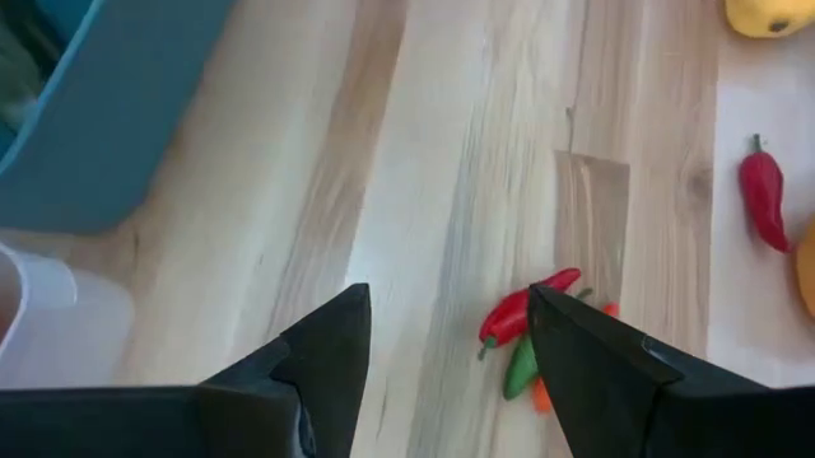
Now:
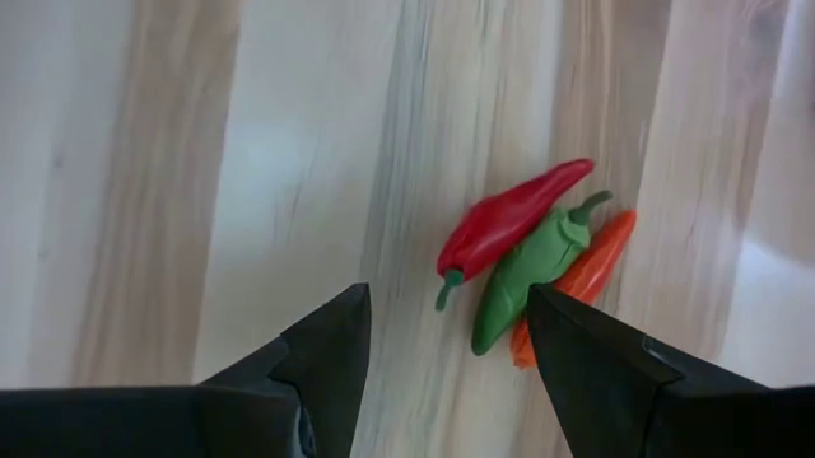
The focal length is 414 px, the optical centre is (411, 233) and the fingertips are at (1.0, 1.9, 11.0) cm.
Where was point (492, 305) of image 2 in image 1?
[517, 365]
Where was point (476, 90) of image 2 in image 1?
[504, 226]
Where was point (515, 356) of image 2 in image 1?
[534, 402]
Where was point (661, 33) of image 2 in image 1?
[625, 190]
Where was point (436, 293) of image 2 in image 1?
[478, 351]
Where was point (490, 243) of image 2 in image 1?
[516, 320]
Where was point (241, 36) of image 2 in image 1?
[365, 193]
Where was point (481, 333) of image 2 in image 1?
[510, 383]
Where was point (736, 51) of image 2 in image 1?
[680, 200]
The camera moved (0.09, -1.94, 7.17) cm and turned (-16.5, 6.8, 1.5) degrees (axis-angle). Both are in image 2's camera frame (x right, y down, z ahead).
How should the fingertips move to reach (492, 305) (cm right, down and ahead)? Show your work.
In image 1: (517, 365)
Lens distortion: small
With the camera's turn undone = (517, 365) rotated by (16.5, -6.8, -1.5) degrees = (464, 238)
Shift in y = 238 − 305 = -67 px
Pixels from centre = 238 − 233 = 5 px
Depth = (focal length × move down − pixels from centre × move ahead) ÷ shift = (414 × (-1.94) − 5 × 7.17) ÷ (-67) = (-803.16 − 35.85) ÷ (-67) = -839.01 ÷ (-67) = 12.5 cm
Right of the camera = (x − centre x) × depth ÷ focal length = (492 − 411) × 12.5 ÷ 414 = 2.4 cm
Down from the camera = (y − centre y) × depth ÷ focal length = (305 − 233) × 12.5 ÷ 414 = 2.2 cm
From the fingertips = (right, down, depth) − fingertips = (2.4, 2.2, 12.5) − (1.0, 1.9, 11.0) = (1.4, 0.3, 1.5) cm
Would closing now pinch that exact spot? maybe
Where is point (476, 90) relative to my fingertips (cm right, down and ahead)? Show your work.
In image 1: (504, 226)
Lens distortion: small
With the camera's turn undone = (504, 226) rotated by (16.5, -6.8, -1.5) degrees = (455, 102)
Shift in x = 455 − 476 = -21 px
Pixels from centre = 455 − 411 = 44 px
Depth = (focal length × move right − pixels from centre × move ahead) ÷ shift = (414 × 0.09 − 44 × 7.17) ÷ (-21) = (37.26 − 315.48) ÷ (-21) = -278.22 ÷ (-21) = 13.2 cm
Right of the camera = (x − centre x) × depth ÷ focal length = (476 − 411) × 13.2 ÷ 414 = 2.1 cm
Down from the camera = (y − centre y) × depth ÷ focal length = (90 − 233) × 13.2 ÷ 414 = -4.6 cm
From the fingertips = (right, down, depth) − fingertips = (2.1, -4.6, 13.2) − (1.0, 1.9, 11.0) = (1.1, -6.5, 2.2) cm
Would closing now pinch that exact spot? no
